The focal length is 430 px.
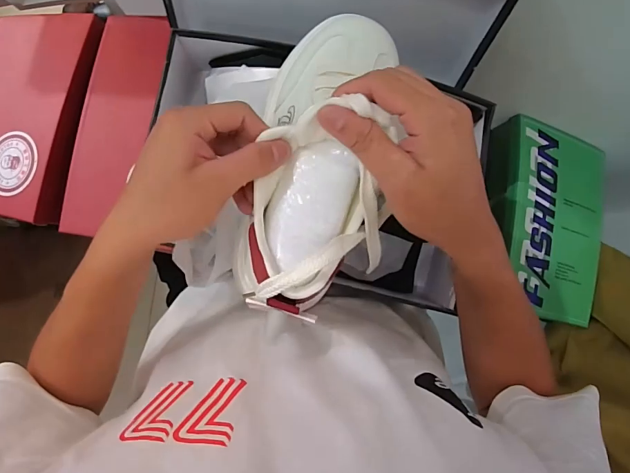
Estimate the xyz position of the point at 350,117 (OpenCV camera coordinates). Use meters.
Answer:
(0.024, -0.071, 0.250)

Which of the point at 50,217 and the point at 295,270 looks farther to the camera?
the point at 50,217

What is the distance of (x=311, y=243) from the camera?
0.279 m

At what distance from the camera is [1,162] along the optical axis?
1.609 ft

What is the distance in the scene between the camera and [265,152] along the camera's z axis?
272 mm

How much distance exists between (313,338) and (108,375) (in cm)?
17.5

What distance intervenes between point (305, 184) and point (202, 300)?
222 mm

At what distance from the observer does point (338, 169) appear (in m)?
0.284

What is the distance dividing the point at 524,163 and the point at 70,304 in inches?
26.89

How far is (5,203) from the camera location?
494 millimetres

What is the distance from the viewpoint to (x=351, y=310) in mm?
373

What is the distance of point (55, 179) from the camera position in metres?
0.511

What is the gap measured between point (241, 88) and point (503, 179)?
1.680 feet

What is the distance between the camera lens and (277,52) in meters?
0.389

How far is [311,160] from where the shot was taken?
0.939 feet

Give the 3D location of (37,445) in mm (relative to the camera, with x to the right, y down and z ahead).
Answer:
(-196, 151, 232)

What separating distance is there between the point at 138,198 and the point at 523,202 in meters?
0.610

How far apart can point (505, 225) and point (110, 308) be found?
62.5cm

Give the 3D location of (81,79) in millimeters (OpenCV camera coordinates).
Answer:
(-311, -234, 505)
